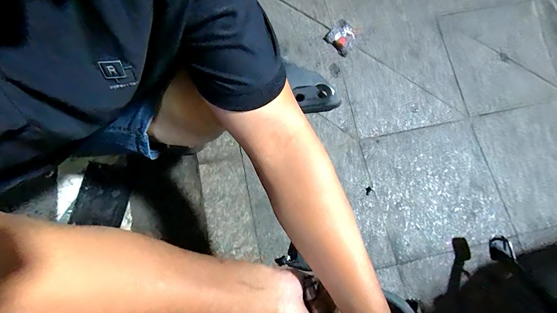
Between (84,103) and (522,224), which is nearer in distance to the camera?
(84,103)

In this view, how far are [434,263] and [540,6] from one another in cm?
76.6

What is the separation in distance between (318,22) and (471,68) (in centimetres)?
43.3

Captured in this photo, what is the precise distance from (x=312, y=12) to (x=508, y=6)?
56.2 centimetres

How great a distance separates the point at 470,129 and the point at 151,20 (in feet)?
2.453

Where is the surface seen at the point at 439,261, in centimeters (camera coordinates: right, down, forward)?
(36.6, 23.9, 59.1)

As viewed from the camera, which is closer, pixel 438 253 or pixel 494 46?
pixel 438 253

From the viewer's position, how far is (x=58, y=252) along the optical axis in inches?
8.25

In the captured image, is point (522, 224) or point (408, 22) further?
point (408, 22)

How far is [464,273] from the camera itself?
1.923 ft

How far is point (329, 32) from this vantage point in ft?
2.254

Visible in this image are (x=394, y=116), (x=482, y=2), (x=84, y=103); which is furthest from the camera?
(x=482, y=2)

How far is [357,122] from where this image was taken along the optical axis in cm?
66.6

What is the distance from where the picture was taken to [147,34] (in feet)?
0.717

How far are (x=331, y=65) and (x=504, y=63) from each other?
481 mm

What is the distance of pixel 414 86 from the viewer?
67.9cm

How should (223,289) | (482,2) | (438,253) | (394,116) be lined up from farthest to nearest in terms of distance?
(482,2) > (394,116) > (438,253) > (223,289)

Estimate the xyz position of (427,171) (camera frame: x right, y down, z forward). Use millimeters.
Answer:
(367, 36, 639)

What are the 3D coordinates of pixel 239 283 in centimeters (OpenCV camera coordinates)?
(-4.2, 13.7, 28.1)

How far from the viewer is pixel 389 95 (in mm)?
675

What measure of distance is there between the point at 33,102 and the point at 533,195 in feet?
3.003

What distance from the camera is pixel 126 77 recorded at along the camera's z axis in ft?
0.776

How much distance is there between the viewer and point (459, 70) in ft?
2.289
